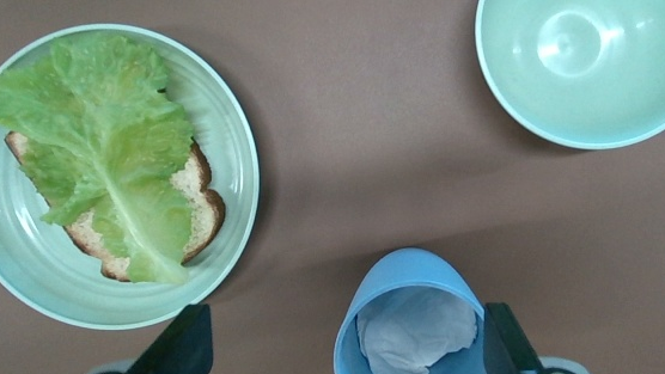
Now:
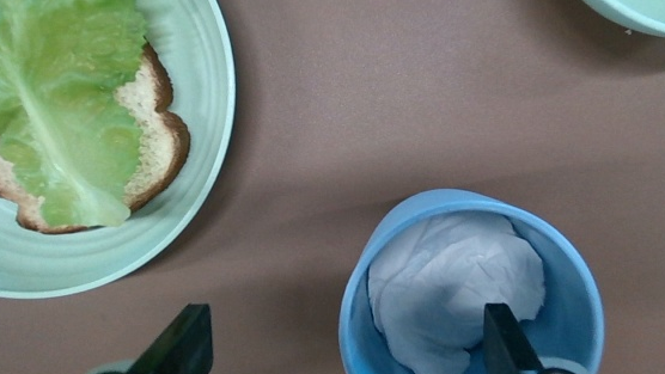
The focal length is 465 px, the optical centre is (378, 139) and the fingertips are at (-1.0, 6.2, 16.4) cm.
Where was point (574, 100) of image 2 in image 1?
[510, 175]
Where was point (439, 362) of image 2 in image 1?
out of view
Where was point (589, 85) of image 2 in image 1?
[520, 163]
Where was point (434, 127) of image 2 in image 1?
[406, 196]
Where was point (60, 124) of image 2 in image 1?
[135, 207]
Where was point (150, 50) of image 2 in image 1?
[195, 146]
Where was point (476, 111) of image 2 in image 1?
[437, 184]
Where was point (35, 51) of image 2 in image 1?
[115, 154]
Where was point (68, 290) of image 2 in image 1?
[140, 324]
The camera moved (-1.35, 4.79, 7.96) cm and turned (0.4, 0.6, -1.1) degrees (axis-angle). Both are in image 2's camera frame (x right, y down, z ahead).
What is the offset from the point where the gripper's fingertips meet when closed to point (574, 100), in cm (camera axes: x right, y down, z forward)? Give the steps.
In image 1: (510, 175)
Lens distortion: small
Corrected for the turn = (510, 175) rotated by (-0.4, -0.6, 1.1) degrees = (504, 181)
Parallax in y = 181 − 100 = 81 px
Pixels from centre = 181 − 139 = 42 px
Depth = (focal length × move down − pixels from centre × move ahead) ÷ parallax = (465 × 4.79 − 42 × 7.96) ÷ 81 = (2227.35 − 334.32) ÷ 81 = 1893.03 ÷ 81 = 23.4 cm
Right of the camera = (x − centre x) × depth ÷ focal length = (574 − 378) × 23.4 ÷ 465 = 9.9 cm
Down from the camera = (y − centre y) × depth ÷ focal length = (100 − 139) × 23.4 ÷ 465 = -2.0 cm
From the fingertips = (right, down, depth) − fingertips = (9.9, -2.0, 23.4) − (-1.0, 6.2, 16.4) = (10.9, -8.2, 7.0) cm
Between the fingers? no
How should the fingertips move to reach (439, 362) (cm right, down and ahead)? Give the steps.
In image 1: out of view, so can't triangulate
Depth ≈ 17.5 cm
Right of the camera = (x − centre x) × depth ÷ focal length = (439 − 378) × 17.5 ÷ 465 = 2.3 cm
Down from the camera = (y − centre y) × depth ÷ focal length = (362 − 139) × 17.5 ÷ 465 = 8.4 cm
From the fingertips = (right, down, depth) − fingertips = (2.3, 8.4, 17.5) − (-1.0, 6.2, 16.4) = (3.3, 2.2, 1.1) cm
Between the fingers? no
